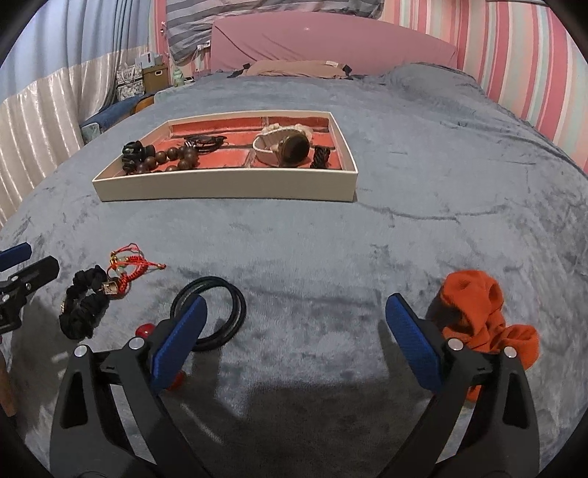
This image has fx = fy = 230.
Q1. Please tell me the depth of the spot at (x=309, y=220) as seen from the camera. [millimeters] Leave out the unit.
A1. 204

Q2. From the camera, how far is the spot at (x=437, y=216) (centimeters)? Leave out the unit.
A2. 21.9

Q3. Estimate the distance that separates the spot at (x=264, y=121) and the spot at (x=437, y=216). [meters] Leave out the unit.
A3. 0.335

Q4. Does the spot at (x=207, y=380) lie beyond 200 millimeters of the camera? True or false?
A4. False.

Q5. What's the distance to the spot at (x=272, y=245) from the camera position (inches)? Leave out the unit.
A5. 7.2

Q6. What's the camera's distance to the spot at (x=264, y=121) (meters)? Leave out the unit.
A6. 0.389

